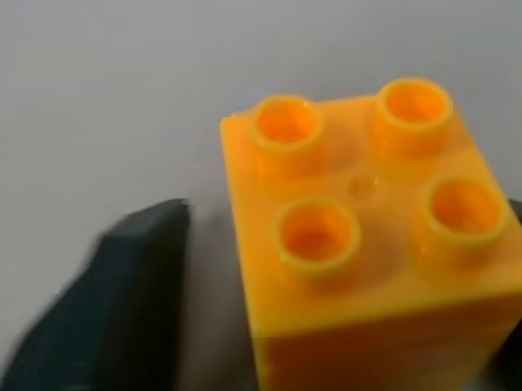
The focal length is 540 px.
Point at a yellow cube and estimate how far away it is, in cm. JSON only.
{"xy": [391, 266], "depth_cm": 6.5}
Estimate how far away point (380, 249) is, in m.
0.066
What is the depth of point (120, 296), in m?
0.069
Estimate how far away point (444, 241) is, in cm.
6.1
